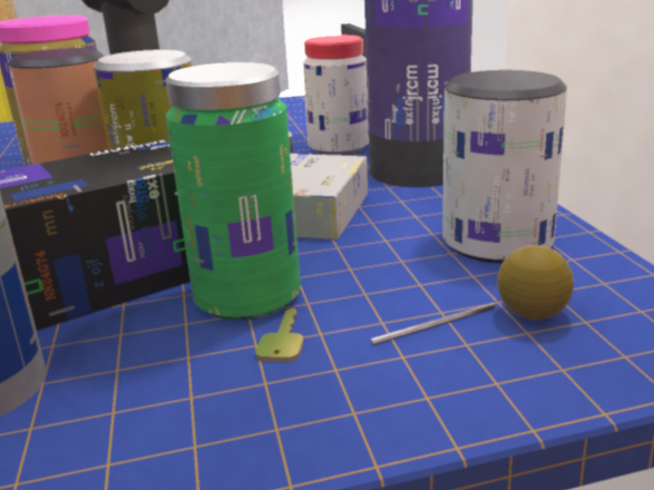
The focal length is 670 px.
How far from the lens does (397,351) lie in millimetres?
341

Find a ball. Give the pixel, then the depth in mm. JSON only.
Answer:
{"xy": [535, 282], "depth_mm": 338}

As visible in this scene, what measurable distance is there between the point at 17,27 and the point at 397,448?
0.467 meters

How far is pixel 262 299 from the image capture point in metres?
0.369

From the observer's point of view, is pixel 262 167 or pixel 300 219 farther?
pixel 300 219

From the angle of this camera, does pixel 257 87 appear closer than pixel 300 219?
Yes

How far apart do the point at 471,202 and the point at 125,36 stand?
0.515 metres

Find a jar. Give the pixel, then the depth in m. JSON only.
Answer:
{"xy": [234, 187], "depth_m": 0.340}

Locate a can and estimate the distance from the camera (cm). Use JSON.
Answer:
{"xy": [501, 162], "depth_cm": 39.2}

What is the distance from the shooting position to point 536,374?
31.6 centimetres

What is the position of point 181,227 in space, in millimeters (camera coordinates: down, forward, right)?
(-10, 409, -87)

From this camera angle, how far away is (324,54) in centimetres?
61.1

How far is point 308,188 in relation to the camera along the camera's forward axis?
1.555 ft

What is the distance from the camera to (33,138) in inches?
19.93

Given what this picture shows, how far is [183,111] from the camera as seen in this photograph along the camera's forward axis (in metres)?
0.336

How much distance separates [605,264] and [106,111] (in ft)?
1.136

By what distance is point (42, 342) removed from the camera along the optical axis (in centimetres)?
37.1

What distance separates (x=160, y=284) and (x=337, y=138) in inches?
11.07

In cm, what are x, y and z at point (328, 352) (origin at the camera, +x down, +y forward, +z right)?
(5.4, 34.4, 0.1)

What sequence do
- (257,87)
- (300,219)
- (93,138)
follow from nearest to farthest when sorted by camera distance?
(257,87) → (300,219) → (93,138)
